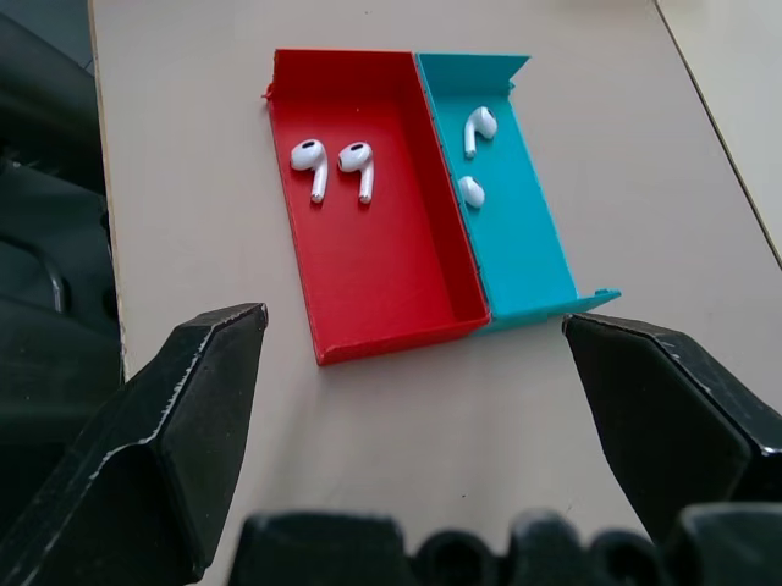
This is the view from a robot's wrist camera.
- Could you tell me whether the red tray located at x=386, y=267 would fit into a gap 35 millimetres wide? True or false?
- False
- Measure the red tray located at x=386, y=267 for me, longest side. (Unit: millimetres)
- About 145 millimetres
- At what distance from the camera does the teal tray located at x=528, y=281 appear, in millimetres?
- About 254 millimetres
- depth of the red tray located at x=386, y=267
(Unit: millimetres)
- About 241 millimetres
